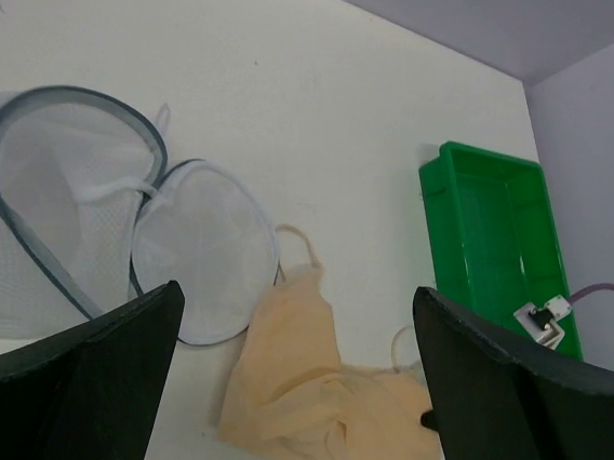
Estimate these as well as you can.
### Report the depth value at the surface at 354,411. Measure in m.
About 0.434 metres

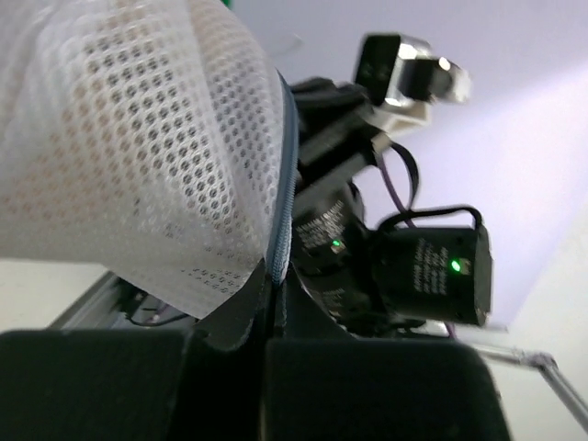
### Report the depth value at the surface at 571,144. Measure in m.
About 0.747 metres

